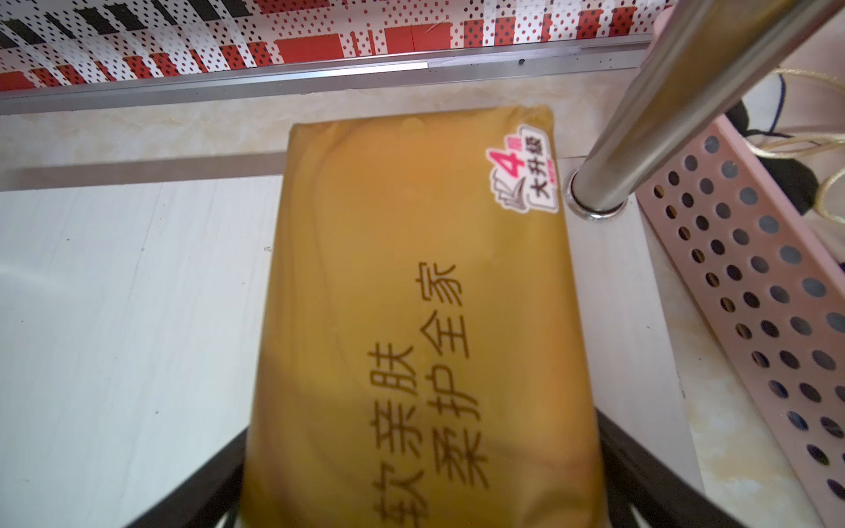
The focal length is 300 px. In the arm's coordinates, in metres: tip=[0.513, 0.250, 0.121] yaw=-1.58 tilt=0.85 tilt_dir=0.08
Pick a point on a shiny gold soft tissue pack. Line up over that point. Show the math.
Shiny gold soft tissue pack: at (412, 298)
Going straight down, the gripper lands at: (426, 428)
Offset right in the image: about 0.001 m
Offset up in the image: about 0.029 m
Image right, in the arm's axes = (cos(yaw), sin(yaw)) = (cos(-1.58), sin(-1.58)) = (-0.009, -1.000)
Image up, in the arm's axes = (-sin(yaw), cos(yaw)) = (1.000, -0.009)
Move = offset right * image right + offset up * image up = 0.001 * (-0.009, -1.000) + 0.029 * (1.000, -0.009) = (0.029, -0.001) m
Target = tip + move = (0.513, 0.250) + (0.029, -0.001) = (0.542, 0.249) m
Distance to move = sqrt(0.029^2 + (-0.001)^2) = 0.029 m
Lined up already (within 0.02 m)? 0.029 >= 0.02, so no
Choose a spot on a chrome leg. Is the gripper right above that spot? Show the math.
Chrome leg: at (663, 100)
Going straight down, the gripper lands at: (426, 428)
Offset right in the image: about 0.078 m
Offset up in the image: about 0.091 m
Image right, in the arm's axes = (cos(yaw), sin(yaw)) = (cos(-1.58), sin(-1.58)) = (-0.009, -1.000)
Image up, in the arm's axes = (-sin(yaw), cos(yaw)) = (1.000, -0.009)
Move = offset right * image right + offset up * image up = 0.078 * (-0.009, -1.000) + 0.091 * (1.000, -0.009) = (0.090, -0.079) m
Target = tip + move = (0.513, 0.250) + (0.090, -0.079) = (0.603, 0.171) m
Distance to move = sqrt(0.090^2 + (-0.079)^2) = 0.120 m
Lined up (within 0.02 m)? 0.120 >= 0.02, so no
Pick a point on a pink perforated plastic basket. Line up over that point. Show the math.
Pink perforated plastic basket: at (740, 282)
Going straight down, the gripper lands at: (426, 428)
Offset right in the image: about 0.166 m
Offset up in the image: about 0.062 m
Image right, in the arm's axes = (cos(yaw), sin(yaw)) = (cos(-1.58), sin(-1.58)) = (-0.009, -1.000)
Image up, in the arm's axes = (-sin(yaw), cos(yaw)) = (1.000, -0.009)
Move = offset right * image right + offset up * image up = 0.166 * (-0.009, -1.000) + 0.062 * (1.000, -0.009) = (0.061, -0.167) m
Target = tip + move = (0.513, 0.250) + (0.061, -0.167) = (0.574, 0.083) m
Distance to move = sqrt(0.061^2 + (-0.167)^2) = 0.178 m
Lined up already (within 0.02 m)? 0.178 >= 0.02, so no
